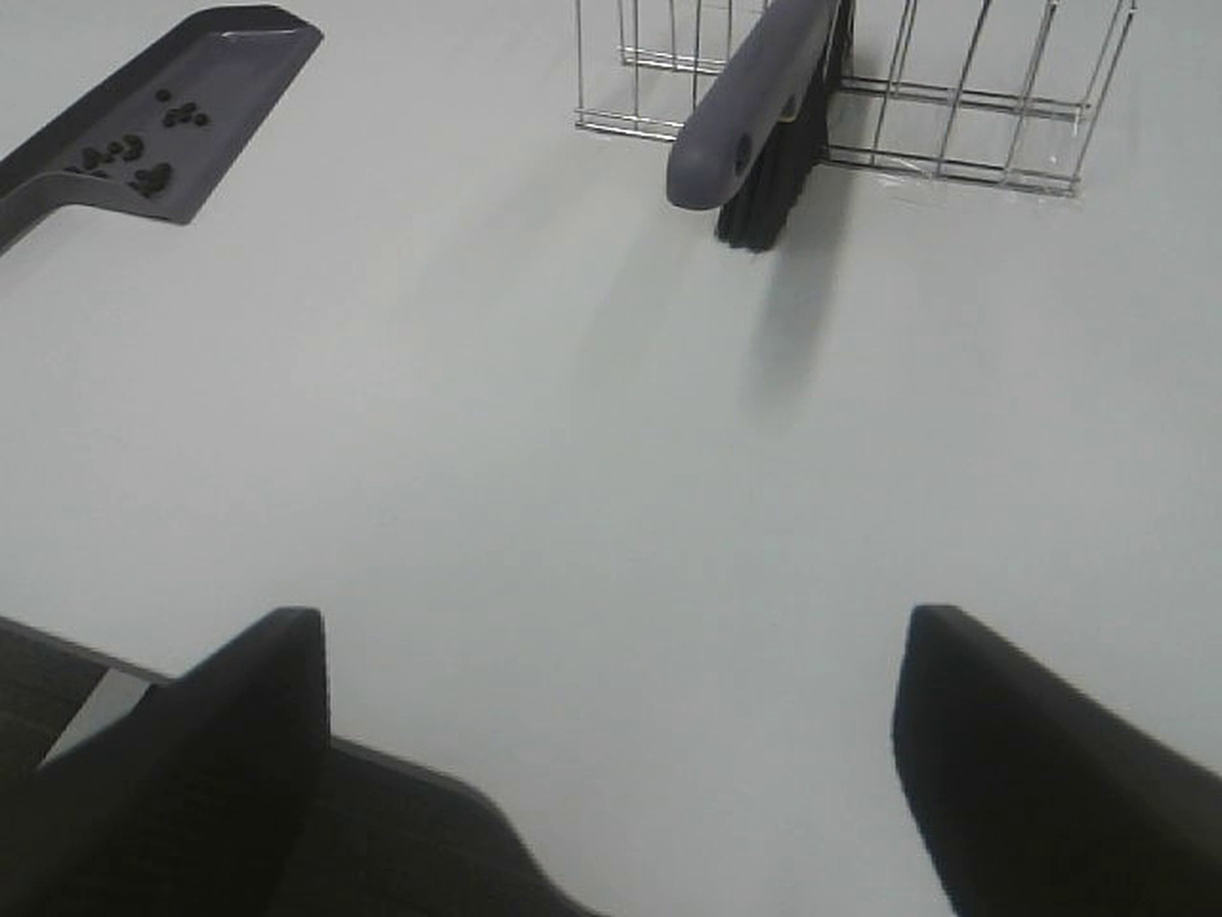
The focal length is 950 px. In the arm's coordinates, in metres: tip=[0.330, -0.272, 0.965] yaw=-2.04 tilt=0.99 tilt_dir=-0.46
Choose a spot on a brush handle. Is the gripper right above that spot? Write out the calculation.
Brush handle: at (760, 85)
Where the gripper would land: below the picture
Offset right in the picture ≈ 0.063 m
Offset up in the picture ≈ 0.282 m
Picture right, in the arm's axes = (cos(yaw), sin(yaw)) = (cos(-2.04), sin(-2.04)) = (-0.452, -0.892)
Picture up, in the arm's axes = (-sin(yaw), cos(yaw)) = (0.892, -0.452)
Move = offset right * picture right + offset up * picture up = 0.063 * (-0.452, -0.892) + 0.282 * (0.892, -0.452) = (0.223, -0.184) m
Goal = tip + move = (0.330, -0.272) + (0.223, -0.184) = (0.553, -0.456) m
Length of the move = sqrt(0.223^2 + (-0.184)^2) = 0.289 m
Lined up (within 0.02 m)? 0.289 >= 0.02, so no
